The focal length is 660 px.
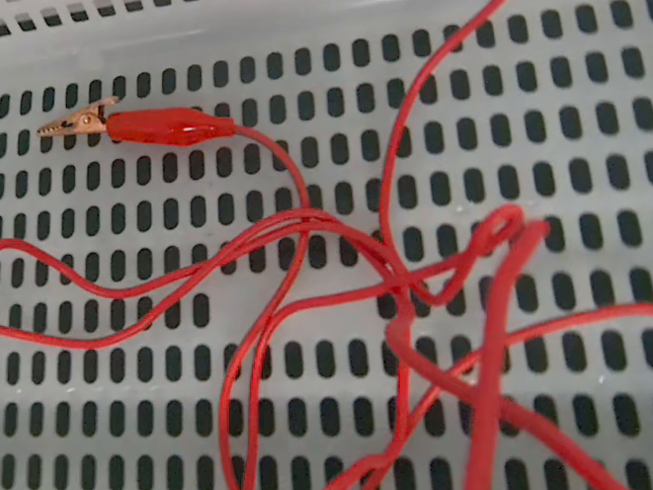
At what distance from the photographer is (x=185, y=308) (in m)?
0.216

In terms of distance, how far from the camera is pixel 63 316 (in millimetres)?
217

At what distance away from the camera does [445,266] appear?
0.708 ft

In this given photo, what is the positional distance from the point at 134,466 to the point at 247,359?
48 millimetres

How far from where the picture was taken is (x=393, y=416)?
0.212 meters

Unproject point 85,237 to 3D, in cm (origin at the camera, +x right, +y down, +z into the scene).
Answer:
(-8.4, -0.2, 22.0)

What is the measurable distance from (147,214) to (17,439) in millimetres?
84

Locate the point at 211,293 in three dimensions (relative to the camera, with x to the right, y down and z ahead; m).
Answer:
(-0.039, 0.015, 0.217)

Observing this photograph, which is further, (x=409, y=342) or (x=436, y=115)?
(x=436, y=115)

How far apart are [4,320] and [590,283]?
18.4cm

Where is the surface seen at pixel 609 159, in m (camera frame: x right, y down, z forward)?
(0.078, -0.024, 0.227)

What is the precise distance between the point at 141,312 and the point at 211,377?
0.105 feet

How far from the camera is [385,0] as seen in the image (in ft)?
0.781

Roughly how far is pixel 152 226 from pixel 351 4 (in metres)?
0.099

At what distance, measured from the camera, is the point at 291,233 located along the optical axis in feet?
0.712

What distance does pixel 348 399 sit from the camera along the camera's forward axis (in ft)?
0.686

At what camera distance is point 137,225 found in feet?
0.731

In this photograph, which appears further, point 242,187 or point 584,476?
point 242,187

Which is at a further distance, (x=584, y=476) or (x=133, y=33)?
(x=133, y=33)

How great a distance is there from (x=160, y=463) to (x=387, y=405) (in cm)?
7.1

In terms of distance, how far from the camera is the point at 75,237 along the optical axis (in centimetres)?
22.0
